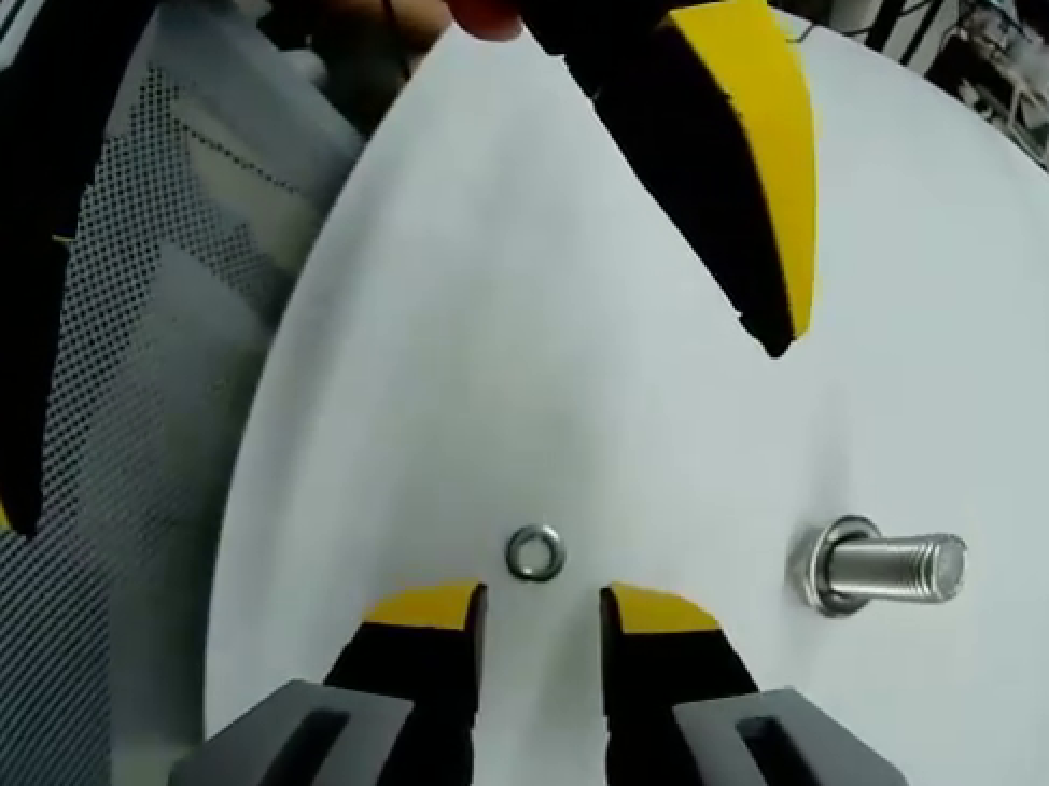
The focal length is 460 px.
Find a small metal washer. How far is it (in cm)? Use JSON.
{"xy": [535, 535], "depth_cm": 14.5}
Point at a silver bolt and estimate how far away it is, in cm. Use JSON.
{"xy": [849, 567], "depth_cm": 10.8}
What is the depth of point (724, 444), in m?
0.151
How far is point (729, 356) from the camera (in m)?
0.161
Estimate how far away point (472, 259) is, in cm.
17.8
